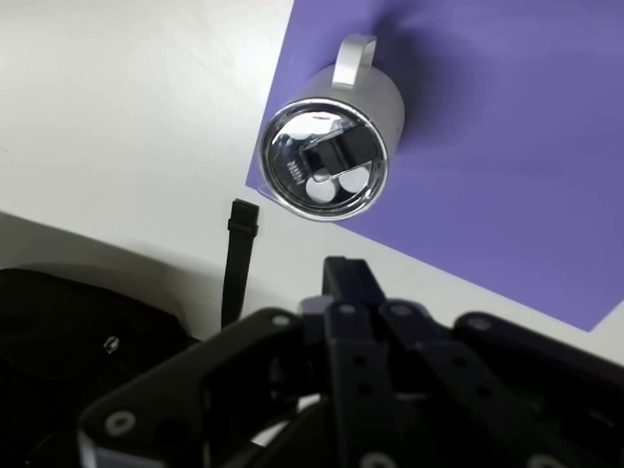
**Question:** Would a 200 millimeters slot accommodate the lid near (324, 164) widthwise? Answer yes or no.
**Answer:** yes

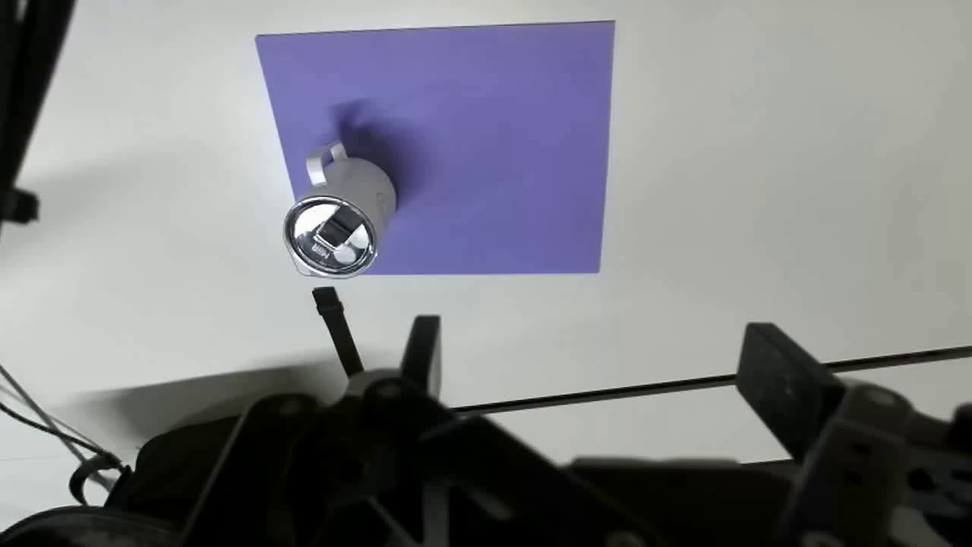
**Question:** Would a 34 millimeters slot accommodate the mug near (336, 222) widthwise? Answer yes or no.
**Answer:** no

